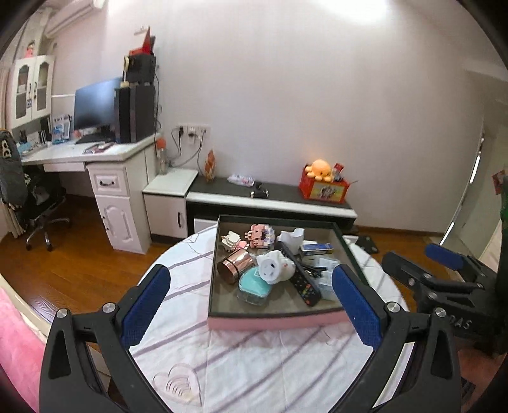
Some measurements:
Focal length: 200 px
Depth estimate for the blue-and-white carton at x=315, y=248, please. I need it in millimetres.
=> 388
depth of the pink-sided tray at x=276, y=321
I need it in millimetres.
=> 248
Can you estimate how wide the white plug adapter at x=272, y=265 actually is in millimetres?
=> 62
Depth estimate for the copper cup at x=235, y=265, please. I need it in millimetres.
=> 325
